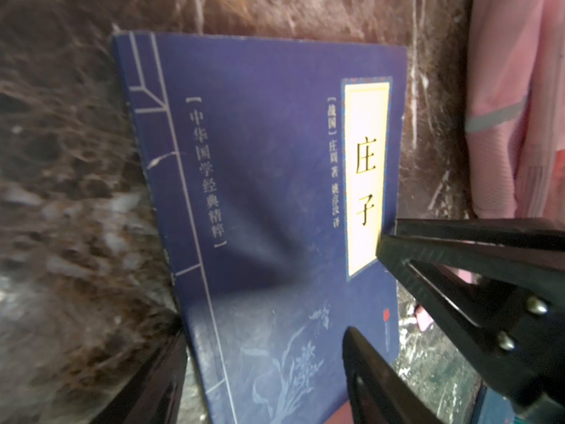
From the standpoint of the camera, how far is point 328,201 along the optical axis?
4.53 inches

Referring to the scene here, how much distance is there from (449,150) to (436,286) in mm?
113

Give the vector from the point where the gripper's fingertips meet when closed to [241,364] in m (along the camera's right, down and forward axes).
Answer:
(-0.009, 0.012, 0.007)

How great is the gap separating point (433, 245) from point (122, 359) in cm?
14.7

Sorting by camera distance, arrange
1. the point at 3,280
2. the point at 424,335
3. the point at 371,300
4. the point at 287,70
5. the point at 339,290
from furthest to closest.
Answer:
the point at 424,335 → the point at 371,300 → the point at 339,290 → the point at 287,70 → the point at 3,280

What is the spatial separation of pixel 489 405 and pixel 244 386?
1.619ft

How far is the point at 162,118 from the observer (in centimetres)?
6.8

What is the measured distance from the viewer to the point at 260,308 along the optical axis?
102mm

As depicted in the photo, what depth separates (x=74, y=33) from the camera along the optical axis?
6.1 cm

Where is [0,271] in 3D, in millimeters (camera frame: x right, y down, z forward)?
(-79, 16, 61)

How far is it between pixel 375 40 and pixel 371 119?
0.046 metres

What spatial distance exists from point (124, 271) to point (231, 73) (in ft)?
0.241

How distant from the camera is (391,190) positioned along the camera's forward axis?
14.6 cm

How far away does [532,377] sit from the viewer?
0.364ft

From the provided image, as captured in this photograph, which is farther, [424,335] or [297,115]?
[424,335]

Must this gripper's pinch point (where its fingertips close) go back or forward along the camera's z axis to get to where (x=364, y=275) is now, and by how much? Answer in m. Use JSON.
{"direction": "forward", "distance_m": 0.049}

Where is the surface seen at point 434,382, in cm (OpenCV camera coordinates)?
(16.4, 17.3, 28.0)

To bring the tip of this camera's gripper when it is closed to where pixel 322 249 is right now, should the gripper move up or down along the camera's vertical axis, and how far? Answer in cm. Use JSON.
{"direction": "up", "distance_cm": 3.1}

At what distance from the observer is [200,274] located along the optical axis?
83 mm

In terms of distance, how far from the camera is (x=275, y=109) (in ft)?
0.292

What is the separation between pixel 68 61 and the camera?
0.061 metres

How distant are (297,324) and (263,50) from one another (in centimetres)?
11.1

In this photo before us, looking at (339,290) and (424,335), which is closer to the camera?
(339,290)

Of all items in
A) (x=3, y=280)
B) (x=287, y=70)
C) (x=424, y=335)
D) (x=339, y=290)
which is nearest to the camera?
(x=3, y=280)

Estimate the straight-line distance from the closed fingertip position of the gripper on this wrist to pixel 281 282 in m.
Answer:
0.024

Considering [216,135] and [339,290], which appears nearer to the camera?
[216,135]

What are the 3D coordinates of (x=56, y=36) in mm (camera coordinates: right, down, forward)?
(-62, -45, 59)
